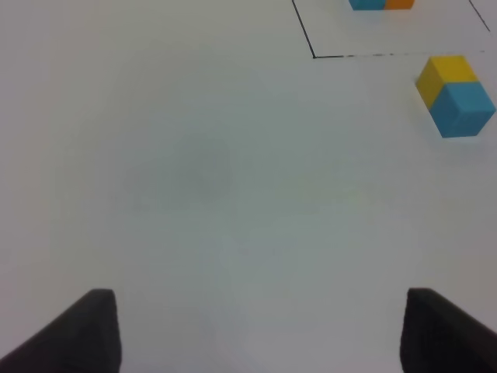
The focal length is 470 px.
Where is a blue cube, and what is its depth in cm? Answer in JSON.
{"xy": [463, 108], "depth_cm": 45.2}
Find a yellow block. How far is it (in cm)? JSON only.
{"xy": [443, 70], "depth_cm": 48.5}
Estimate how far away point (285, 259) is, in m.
0.376
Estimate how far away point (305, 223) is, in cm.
39.8
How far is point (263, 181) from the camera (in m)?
0.418
